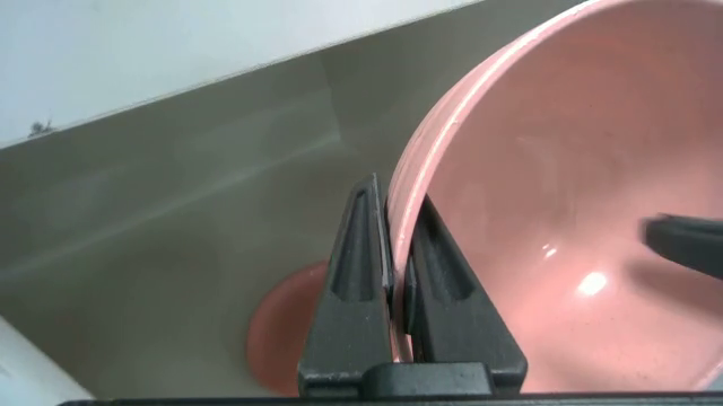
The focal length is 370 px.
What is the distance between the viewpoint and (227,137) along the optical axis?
1.862 ft

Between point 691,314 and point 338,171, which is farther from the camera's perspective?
point 338,171

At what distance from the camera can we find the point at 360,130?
0.604m

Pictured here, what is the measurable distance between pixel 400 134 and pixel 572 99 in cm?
39.0

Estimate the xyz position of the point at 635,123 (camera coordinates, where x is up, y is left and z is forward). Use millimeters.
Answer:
(33, -107, 141)

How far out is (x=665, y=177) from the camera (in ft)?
0.471

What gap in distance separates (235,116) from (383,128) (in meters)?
0.226

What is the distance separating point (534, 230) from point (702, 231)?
5.6 centimetres

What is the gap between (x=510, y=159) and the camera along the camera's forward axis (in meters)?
0.145

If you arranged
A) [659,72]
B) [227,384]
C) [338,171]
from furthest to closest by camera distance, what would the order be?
[338,171] > [227,384] > [659,72]

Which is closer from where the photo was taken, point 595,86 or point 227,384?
point 595,86

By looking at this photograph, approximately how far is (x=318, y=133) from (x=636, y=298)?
55.3 cm

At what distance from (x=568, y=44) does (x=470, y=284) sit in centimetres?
9.2

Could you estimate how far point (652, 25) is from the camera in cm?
11.1

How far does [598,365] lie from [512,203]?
71mm

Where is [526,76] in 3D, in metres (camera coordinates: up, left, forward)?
(0.045, -0.057, 0.125)

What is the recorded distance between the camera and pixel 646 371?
0.139 meters

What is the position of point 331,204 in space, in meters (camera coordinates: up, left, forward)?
(0.004, 0.039, 0.518)

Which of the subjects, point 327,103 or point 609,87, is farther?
point 327,103

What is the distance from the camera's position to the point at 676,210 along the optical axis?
0.144 meters

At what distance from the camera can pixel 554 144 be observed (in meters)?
0.148

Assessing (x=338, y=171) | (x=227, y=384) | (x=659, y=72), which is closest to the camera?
(x=659, y=72)

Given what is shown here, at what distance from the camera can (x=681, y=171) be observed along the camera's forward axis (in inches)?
5.51
